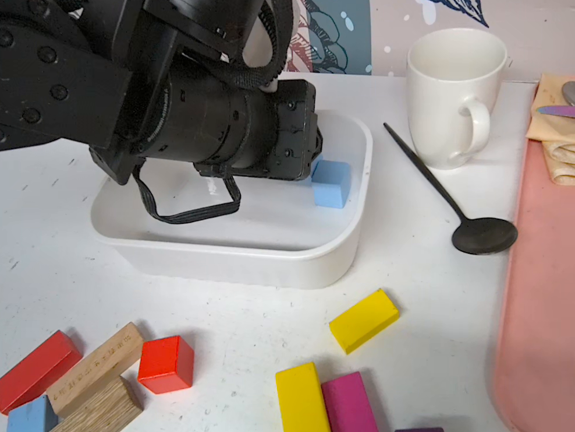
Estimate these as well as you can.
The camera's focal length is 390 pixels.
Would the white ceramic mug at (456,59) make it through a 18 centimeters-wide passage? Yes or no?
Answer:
yes
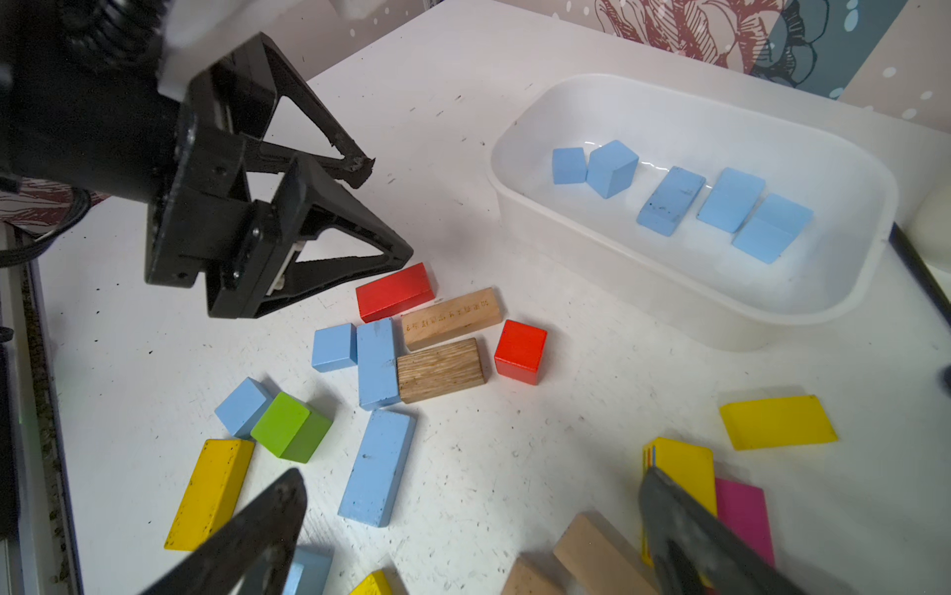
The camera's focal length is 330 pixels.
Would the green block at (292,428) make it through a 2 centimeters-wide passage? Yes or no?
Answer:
no
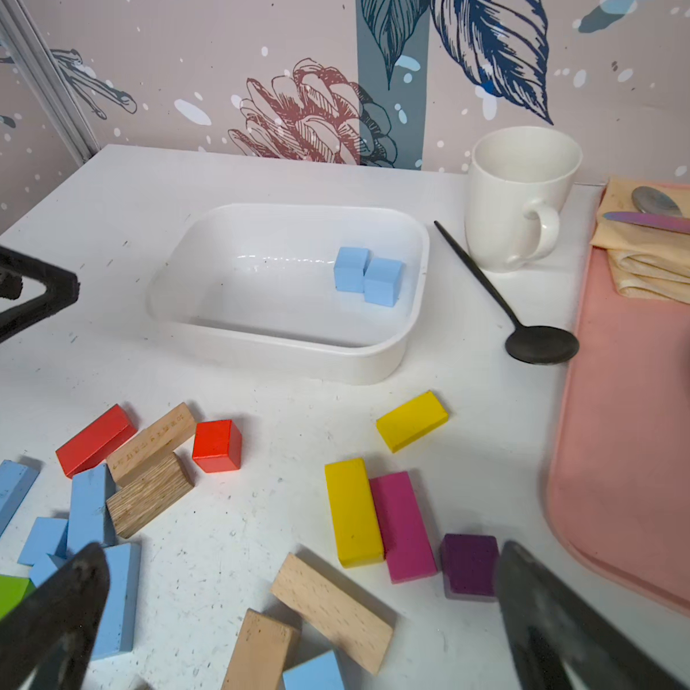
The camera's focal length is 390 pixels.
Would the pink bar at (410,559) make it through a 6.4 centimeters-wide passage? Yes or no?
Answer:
yes
